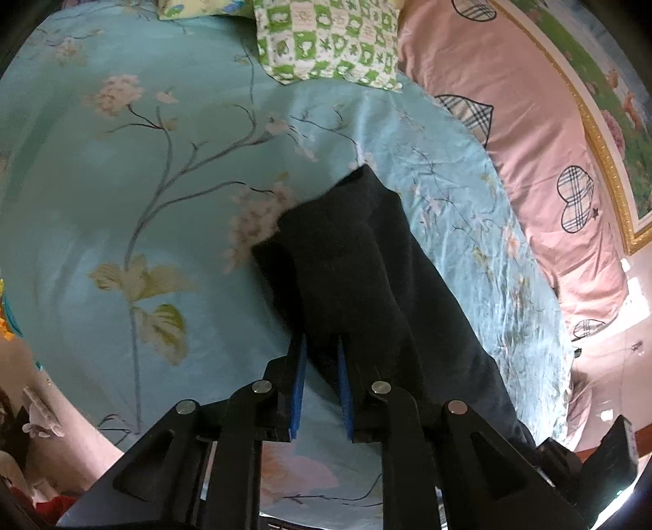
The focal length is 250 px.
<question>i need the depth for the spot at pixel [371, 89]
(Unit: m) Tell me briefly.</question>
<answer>The spot at pixel [371, 89] appears at a camera distance of 0.385 meters.</answer>
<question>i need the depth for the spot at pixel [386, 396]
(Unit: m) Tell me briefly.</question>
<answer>The spot at pixel [386, 396] appears at a camera distance of 0.071 meters.</answer>
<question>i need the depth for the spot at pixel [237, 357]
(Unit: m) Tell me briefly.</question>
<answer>The spot at pixel [237, 357] appears at a camera distance of 0.129 meters.</answer>
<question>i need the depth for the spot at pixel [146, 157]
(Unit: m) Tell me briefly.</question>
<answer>The spot at pixel [146, 157] appears at a camera distance of 0.135 meters.</answer>
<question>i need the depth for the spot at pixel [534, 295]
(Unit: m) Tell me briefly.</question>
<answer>The spot at pixel [534, 295] appears at a camera distance of 0.456 meters.</answer>
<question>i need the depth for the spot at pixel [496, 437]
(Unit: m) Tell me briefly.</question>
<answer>The spot at pixel [496, 437] appears at a camera distance of 0.048 meters.</answer>
